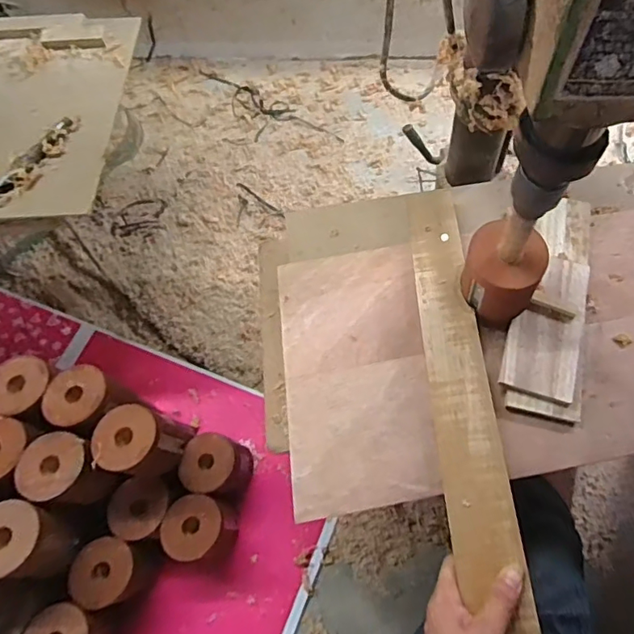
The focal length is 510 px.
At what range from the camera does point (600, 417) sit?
0.499 meters

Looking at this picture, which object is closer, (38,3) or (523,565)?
(523,565)

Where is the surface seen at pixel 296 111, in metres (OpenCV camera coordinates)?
(-0.043, -0.477, 1.131)

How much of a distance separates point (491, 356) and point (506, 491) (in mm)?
138

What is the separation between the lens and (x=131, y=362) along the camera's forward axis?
3.080ft

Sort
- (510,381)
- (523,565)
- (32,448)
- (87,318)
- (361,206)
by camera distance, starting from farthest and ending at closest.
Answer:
(87,318)
(32,448)
(361,206)
(510,381)
(523,565)

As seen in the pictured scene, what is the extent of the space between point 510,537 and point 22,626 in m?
0.612

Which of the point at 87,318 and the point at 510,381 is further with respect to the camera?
the point at 87,318

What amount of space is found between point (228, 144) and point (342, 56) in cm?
37.3

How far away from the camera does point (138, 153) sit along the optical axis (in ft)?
3.655

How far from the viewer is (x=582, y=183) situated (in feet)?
1.939

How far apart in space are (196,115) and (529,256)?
921 mm

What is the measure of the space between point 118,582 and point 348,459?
41.2 centimetres

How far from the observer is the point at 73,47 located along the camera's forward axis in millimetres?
767

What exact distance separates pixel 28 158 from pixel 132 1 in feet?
1.969

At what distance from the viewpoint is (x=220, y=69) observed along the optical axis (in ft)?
3.932

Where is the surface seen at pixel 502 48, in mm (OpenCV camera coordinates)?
(107, -155, 260)

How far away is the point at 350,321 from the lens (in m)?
0.584

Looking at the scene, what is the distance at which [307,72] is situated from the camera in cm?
117.9

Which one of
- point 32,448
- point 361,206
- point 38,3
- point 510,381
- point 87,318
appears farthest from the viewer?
point 38,3

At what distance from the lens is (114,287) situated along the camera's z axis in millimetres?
1002

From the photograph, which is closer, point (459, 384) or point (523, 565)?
point (523, 565)

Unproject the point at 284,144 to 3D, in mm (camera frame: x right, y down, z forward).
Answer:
(-67, -383, 1099)
